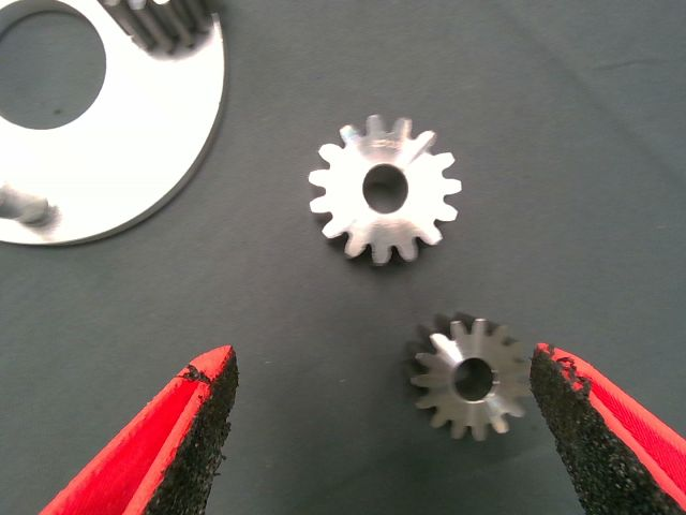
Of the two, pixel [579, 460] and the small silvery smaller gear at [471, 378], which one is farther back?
the small silvery smaller gear at [471, 378]
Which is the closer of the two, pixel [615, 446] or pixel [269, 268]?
pixel [615, 446]
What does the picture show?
Two metal gears lie on a dark surface near a round metal plate with posts, with red and black gripper fingers at the lower edges.
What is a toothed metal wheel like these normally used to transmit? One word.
Motion
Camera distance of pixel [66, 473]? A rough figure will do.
6 inches
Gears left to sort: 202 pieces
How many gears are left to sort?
There are 202 pieces left to sort.
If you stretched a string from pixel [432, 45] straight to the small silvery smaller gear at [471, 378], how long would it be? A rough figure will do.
5 inches
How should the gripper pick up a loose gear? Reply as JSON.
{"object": "gear", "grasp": "close the fingers on opposite sides of the outer teeth", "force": "firm but gentle", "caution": "keep it level and avoid scraping the surface"}
